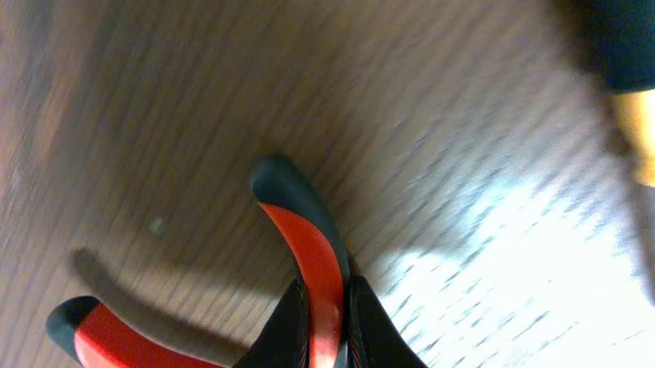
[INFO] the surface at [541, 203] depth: 84 millimetres
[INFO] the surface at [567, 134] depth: 78 millimetres
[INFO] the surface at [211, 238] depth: 96 millimetres
